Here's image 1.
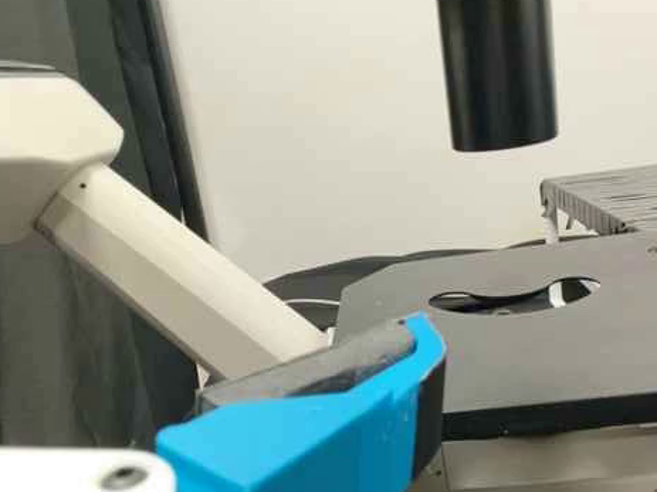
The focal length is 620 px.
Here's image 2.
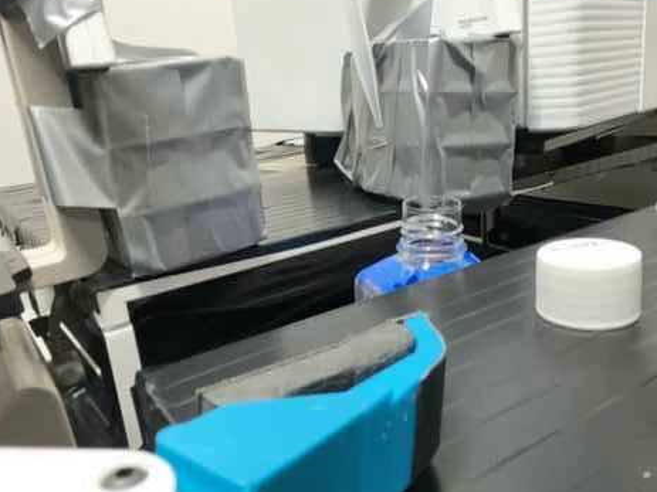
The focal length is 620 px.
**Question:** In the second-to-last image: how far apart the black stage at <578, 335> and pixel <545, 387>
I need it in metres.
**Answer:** 0.045 m

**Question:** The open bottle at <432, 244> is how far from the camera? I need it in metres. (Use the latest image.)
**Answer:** 0.344 m

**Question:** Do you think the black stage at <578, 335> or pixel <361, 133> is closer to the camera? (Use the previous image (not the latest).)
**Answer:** the black stage at <578, 335>

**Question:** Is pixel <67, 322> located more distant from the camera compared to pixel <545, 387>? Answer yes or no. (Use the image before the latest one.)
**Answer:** yes

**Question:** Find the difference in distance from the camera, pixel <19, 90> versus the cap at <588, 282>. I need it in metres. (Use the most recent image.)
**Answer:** 0.096 m

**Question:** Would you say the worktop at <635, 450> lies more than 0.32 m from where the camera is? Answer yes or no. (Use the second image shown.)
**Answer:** no

